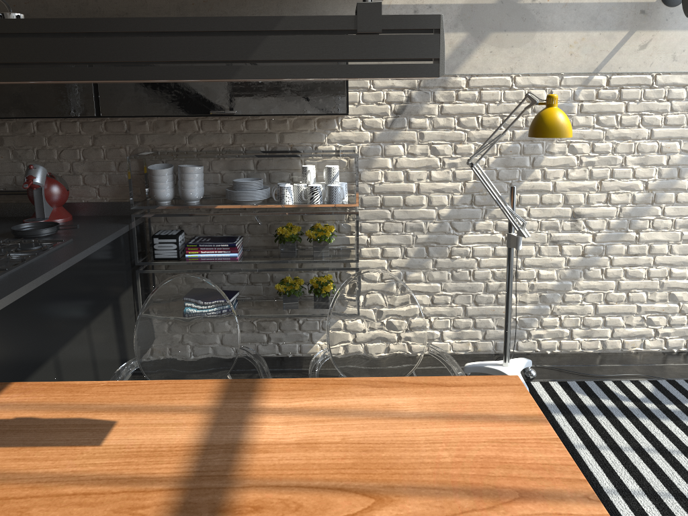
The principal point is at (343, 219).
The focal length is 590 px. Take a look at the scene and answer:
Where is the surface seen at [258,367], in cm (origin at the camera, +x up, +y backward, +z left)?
(-52, -210, 30)

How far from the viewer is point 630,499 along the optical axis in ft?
7.79

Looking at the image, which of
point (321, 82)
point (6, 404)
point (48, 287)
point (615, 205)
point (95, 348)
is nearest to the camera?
point (6, 404)

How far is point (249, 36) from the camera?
1147 mm

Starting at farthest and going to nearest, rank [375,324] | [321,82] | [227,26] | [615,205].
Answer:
[615,205] → [321,82] → [375,324] → [227,26]

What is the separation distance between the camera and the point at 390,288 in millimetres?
2257

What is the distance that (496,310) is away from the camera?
371 centimetres

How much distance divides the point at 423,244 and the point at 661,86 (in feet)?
5.43

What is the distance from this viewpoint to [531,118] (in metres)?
3.48

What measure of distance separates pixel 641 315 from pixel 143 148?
3.22m

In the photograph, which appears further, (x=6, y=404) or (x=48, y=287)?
(x=48, y=287)

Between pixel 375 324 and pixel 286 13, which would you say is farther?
pixel 286 13

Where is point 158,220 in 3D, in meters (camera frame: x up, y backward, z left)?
(0.00, -3.56, 1.11)

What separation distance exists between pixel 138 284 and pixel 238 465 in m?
2.14

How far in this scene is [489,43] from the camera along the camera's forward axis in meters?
3.40

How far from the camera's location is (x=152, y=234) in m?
3.57

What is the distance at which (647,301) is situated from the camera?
146 inches

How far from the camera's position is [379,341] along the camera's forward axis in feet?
7.27

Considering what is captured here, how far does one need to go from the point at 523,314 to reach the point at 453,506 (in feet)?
8.58

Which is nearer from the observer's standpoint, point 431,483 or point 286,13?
point 431,483

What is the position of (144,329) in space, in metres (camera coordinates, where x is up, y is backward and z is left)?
(-0.40, -2.13, 0.72)

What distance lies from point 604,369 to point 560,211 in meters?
0.98

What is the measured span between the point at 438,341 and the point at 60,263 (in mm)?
2264
